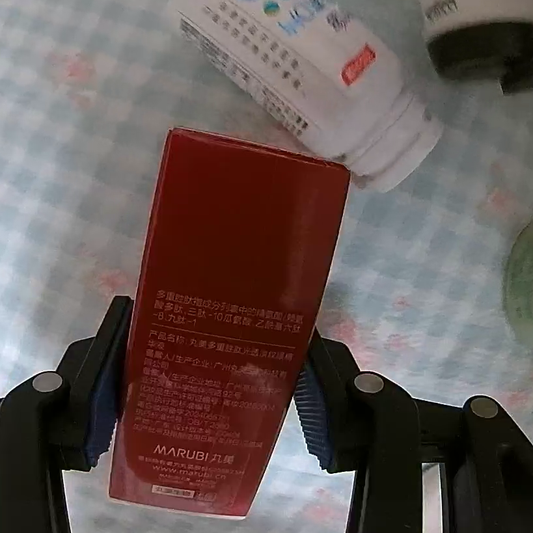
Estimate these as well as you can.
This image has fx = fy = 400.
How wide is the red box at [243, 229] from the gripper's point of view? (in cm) 4 cm
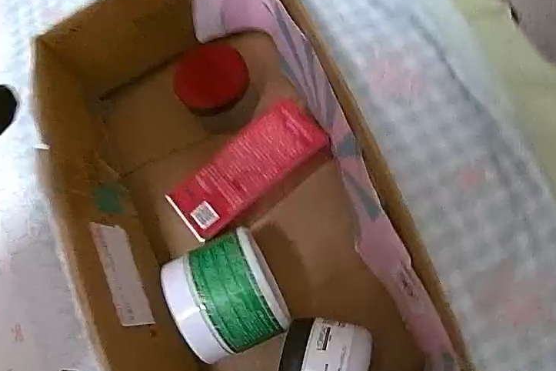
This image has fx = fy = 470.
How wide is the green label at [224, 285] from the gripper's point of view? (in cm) 3 cm
